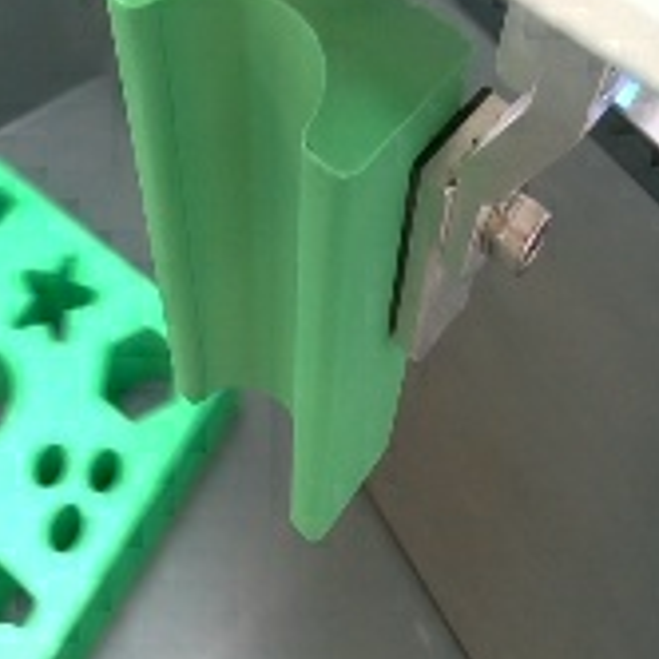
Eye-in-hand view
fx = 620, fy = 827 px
**At what distance from the camera does the surface at (422, 450) appear? I need it in mm. Number only.**
388

**camera to the surface at (585, 216) distance pls
I need it in mm. Number only.**
339

**In this picture, how far from the camera is the surface at (200, 625)? I need it in mm. Number only.**
369

**Give the depth of the surface at (61, 649) relative to the camera. I need it in mm. Number only.**
315

**Let me know the depth of the surface at (5, 446). I need it in mm. Number only.**
351

**How far does the camera sit from the surface at (653, 279)? I need it in mm. Number only.**
322

